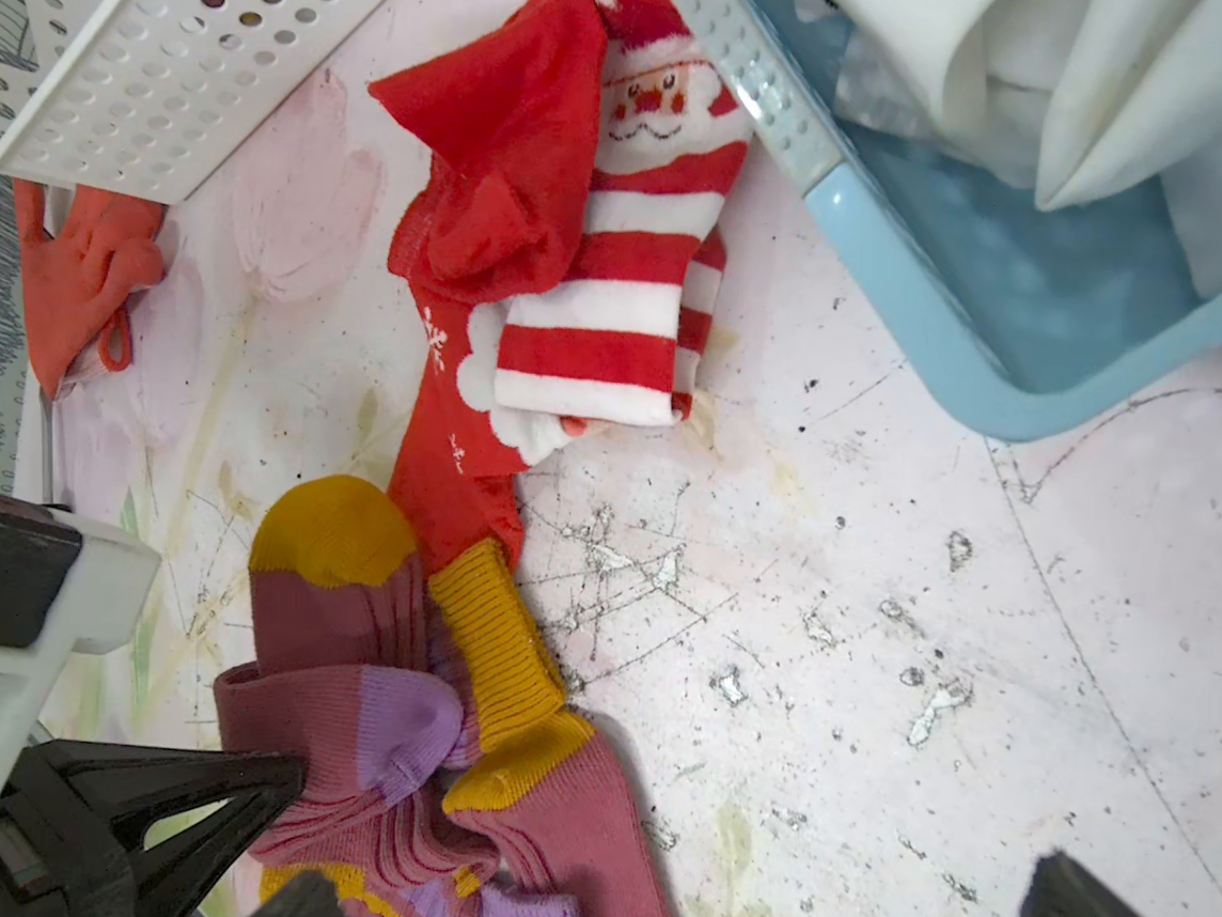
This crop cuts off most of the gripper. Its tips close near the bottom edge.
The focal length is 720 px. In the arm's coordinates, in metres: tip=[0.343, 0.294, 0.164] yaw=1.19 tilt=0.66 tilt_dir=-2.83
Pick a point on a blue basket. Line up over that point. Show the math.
Blue basket: pixel (1043, 313)
Spot straight below the gripper: (884, 681)
Offset right in the picture: about 0.046 m
Offset up in the picture: about 0.101 m
Picture right, in the arm's axes = (cos(yaw), sin(yaw)) = (cos(1.19), sin(1.19)) = (0.372, 0.928)
Picture up, in the arm's axes = (-sin(yaw), cos(yaw)) = (-0.928, 0.372)
Move = offset right * picture right + offset up * picture up = 0.046 * (0.372, 0.928) + 0.101 * (-0.928, 0.372) = (-0.077, 0.080) m
New position = tip + move = (0.343, 0.294) + (-0.077, 0.080) = (0.266, 0.374) m
Length of the move = sqrt((-0.077)^2 + 0.080^2) = 0.111 m
Lined up to begin with (within 0.02 m)? 0.111 >= 0.02, so no
